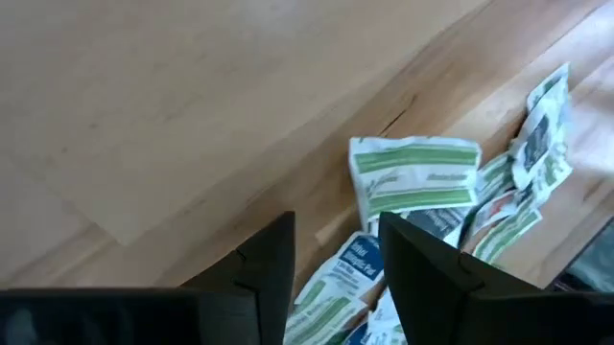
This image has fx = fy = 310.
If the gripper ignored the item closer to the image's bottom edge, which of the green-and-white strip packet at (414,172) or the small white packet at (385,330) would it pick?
the green-and-white strip packet
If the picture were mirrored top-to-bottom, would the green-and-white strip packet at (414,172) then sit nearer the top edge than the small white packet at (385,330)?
no
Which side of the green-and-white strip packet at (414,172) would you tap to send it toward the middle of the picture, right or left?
right
